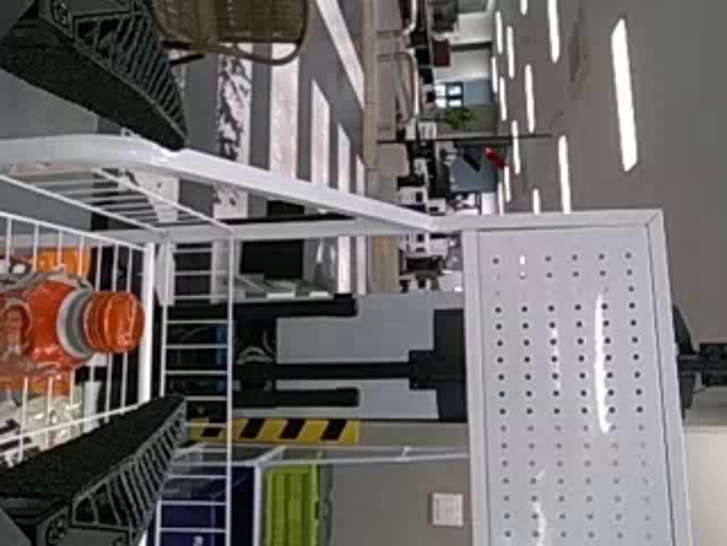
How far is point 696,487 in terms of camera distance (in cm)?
181.8

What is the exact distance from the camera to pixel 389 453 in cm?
206.2

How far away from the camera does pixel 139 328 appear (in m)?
0.33

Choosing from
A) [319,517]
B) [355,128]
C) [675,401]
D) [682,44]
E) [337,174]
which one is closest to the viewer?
[675,401]

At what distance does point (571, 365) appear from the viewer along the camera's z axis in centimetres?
45.6

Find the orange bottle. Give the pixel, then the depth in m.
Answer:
(35, 328), 0.287 m

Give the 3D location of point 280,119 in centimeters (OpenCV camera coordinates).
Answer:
(-58.9, -109.8, 353.5)

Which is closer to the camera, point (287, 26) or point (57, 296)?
point (57, 296)

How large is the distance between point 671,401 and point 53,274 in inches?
20.03

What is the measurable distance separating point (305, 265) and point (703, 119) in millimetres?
2532

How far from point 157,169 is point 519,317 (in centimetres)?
33.8

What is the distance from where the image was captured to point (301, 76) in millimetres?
4049

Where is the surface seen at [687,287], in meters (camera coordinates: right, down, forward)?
(2.005, 0.091, 2.951)

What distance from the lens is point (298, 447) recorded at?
2044 millimetres

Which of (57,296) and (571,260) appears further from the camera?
(571,260)

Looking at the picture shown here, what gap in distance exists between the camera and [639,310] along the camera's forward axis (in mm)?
451

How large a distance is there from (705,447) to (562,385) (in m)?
1.87

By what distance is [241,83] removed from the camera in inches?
114.68
